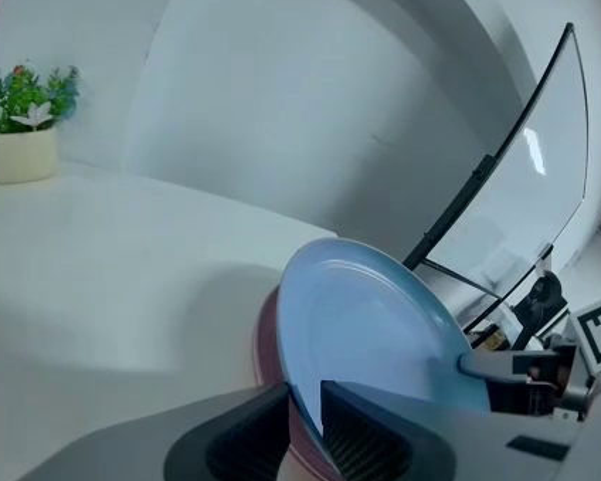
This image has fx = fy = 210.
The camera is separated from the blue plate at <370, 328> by 17.1 cm.
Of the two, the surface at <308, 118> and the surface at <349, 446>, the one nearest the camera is the surface at <349, 446>.
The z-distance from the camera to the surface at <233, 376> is 15.7 cm.
